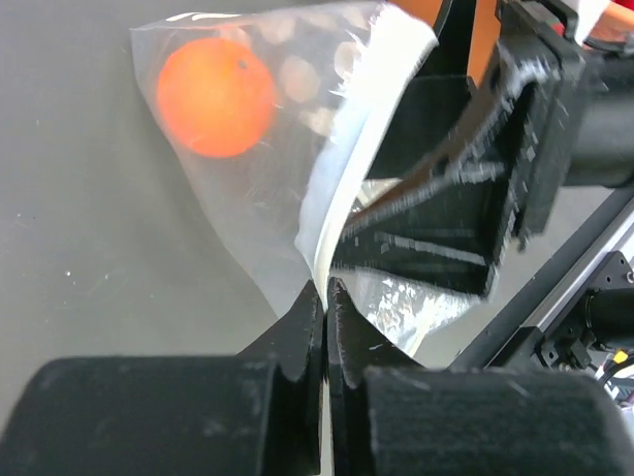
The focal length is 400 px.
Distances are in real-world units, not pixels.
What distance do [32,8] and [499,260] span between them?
32.8 cm

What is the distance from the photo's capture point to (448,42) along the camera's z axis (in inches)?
7.48

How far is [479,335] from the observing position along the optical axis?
380 millimetres

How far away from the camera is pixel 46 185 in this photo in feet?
0.833

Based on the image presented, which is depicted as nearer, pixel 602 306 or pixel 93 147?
pixel 93 147

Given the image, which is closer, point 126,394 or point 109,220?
point 126,394

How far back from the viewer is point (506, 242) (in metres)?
0.147

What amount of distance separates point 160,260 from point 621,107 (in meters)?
0.260

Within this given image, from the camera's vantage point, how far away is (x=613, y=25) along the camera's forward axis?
271 millimetres

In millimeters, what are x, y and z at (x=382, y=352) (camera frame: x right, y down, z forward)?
(14, 24, 83)

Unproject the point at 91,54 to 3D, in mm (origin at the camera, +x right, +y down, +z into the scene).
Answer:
(-157, -128, 280)

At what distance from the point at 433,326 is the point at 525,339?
115mm

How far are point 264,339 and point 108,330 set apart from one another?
204mm

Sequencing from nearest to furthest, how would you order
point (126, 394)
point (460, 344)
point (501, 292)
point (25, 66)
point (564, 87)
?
1. point (126, 394)
2. point (564, 87)
3. point (25, 66)
4. point (460, 344)
5. point (501, 292)

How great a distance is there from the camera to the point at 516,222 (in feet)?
0.549

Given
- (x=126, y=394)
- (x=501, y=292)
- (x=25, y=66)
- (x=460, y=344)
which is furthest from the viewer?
(x=501, y=292)

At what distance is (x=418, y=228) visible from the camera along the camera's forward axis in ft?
0.536

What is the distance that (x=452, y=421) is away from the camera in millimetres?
31

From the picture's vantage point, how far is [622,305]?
1.292ft

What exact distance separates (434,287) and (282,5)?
0.986 feet

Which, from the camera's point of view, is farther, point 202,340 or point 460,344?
point 460,344

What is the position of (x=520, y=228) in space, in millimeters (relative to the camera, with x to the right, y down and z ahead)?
(84, -4, 165)

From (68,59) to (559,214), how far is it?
1.637 ft
